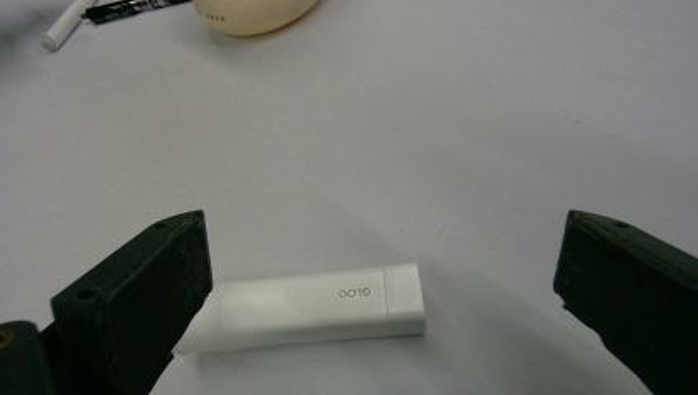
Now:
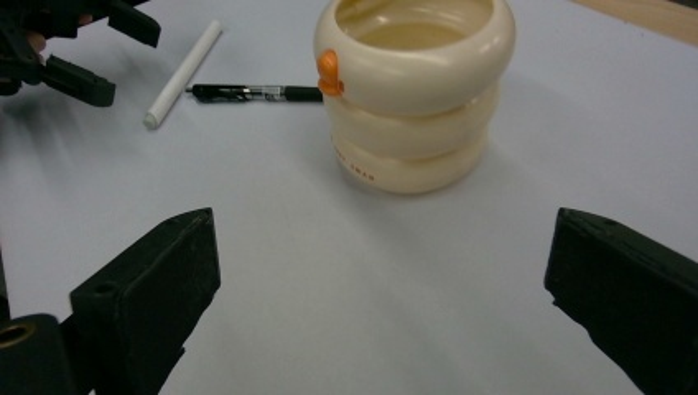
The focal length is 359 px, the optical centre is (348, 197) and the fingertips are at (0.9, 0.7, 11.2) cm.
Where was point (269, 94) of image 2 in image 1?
[153, 1]
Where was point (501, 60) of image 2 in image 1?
out of view
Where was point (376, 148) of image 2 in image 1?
out of view
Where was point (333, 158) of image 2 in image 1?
[206, 31]
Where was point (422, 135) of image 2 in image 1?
out of view
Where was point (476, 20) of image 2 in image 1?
out of view
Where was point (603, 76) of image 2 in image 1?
out of view
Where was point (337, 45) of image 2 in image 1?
out of view
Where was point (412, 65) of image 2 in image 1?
out of view
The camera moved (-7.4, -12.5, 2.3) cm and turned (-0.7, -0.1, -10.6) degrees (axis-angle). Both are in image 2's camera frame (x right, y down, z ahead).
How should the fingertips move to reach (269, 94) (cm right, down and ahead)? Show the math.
Same point in image 1: (153, 1)
Lens distortion: small
With the camera's turn undone = (153, 1) rotated by (0.7, 0.1, 10.6) degrees = (192, -37)
Parallax in y = -37 − 94 = -131 px
Pixels from centre = -37 − 197 = -234 px
Depth = (focal length × move down − pixels from centre × move ahead) / parallax = (359 × (-12.5) − (-234) × 2.3) / (-131) = (-4487.5 − (-538.2)) / (-131) = -3949.3 / (-131) = 30.1 cm
Right of the camera = (x − centre x) × depth / focal length = (269 − 348) × 30.1 / 359 = -6.6 cm
Down from the camera = (y − centre y) × depth / focal length = (94 − 197) × 30.1 / 359 = -8.6 cm
From the fingertips = (right, down, depth) − fingertips = (-6.6, -8.6, 30.1) − (0.9, 0.7, 11.2) = (-7.5, -9.3, 18.9) cm
Would closing now pinch that exact spot? no
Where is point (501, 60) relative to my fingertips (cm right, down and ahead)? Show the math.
Same point in image 1: out of view, so can't triangulate
Estimated depth ≈ 17.2 cm
Right of the camera = (x − centre x) × depth / focal length = (501 − 348) × 17.2 / 359 = 7.3 cm
Down from the camera = (y − centre y) × depth / focal length = (60 − 197) × 17.2 / 359 = -6.6 cm
From the fingertips = (right, down, depth) − fingertips = (7.3, -6.6, 17.2) − (0.9, 0.7, 11.2) = (6.4, -7.3, 6.0) cm
Would closing now pinch that exact spot? no
